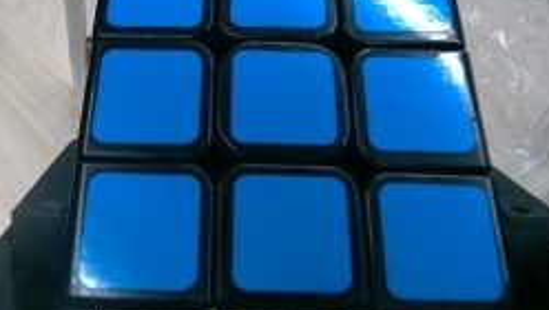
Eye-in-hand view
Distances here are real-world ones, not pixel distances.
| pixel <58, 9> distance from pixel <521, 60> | 14.4 inches |
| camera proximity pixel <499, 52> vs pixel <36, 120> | pixel <36, 120> |
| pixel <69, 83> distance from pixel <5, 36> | 2.6 inches |
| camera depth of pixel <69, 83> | 12.3 inches |
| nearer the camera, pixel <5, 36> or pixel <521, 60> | pixel <5, 36> |
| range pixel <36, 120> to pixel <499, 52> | 14.0 inches |
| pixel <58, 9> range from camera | 13.4 inches |
